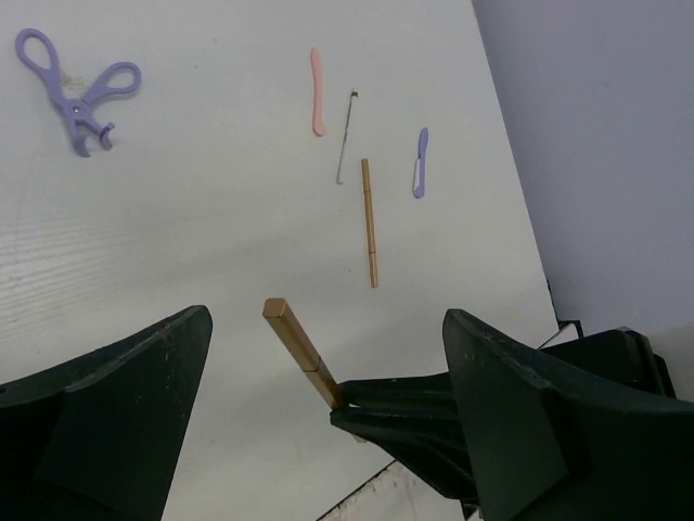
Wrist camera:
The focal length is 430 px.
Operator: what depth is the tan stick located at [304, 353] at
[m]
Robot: 0.133m.
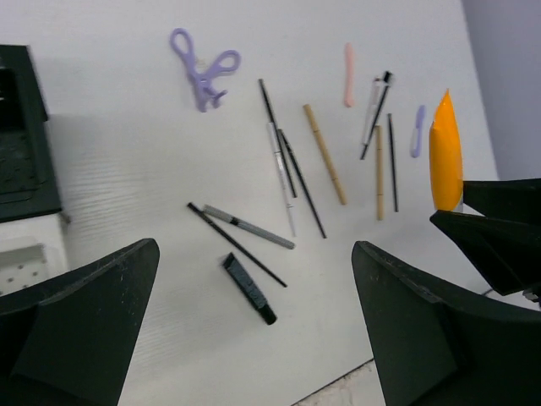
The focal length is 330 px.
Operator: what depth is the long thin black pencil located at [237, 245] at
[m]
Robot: 0.392m.
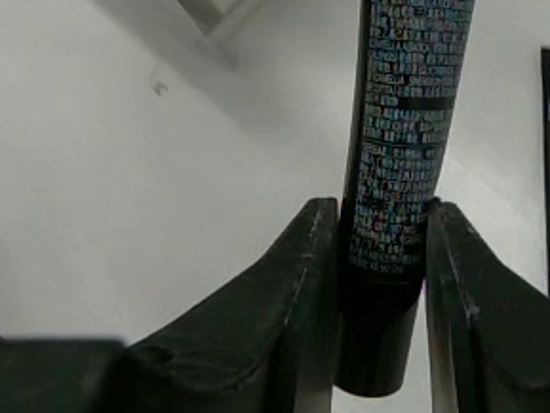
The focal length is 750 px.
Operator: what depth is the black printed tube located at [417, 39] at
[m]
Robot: 0.126m.
